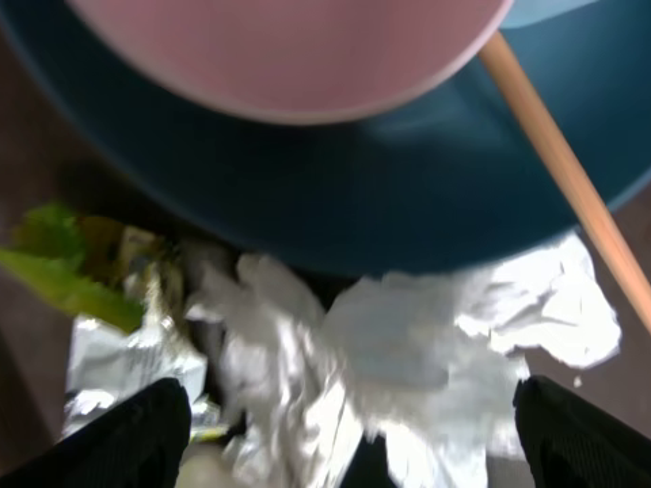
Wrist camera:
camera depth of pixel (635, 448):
5.9 cm
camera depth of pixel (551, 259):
15.1 cm
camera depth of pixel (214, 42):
6.9 cm
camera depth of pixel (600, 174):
11.9 cm
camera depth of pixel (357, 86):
6.9 cm
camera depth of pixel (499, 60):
11.2 cm
